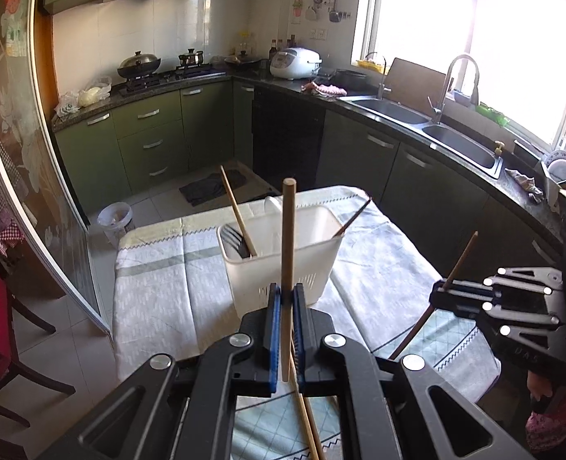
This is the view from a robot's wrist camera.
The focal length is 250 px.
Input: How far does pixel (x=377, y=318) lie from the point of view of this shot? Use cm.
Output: 38.4 centimetres from the camera.
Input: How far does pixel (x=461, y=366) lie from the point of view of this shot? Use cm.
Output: 30.7 centimetres from the camera.
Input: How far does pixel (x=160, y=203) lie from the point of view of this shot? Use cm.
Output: 170.4 centimetres from the camera.
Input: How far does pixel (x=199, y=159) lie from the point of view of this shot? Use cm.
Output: 184.7 centimetres from the camera.
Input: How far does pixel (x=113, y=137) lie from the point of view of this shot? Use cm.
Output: 127.2 centimetres from the camera.
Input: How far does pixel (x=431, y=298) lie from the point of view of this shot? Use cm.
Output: 17.4 centimetres from the camera.
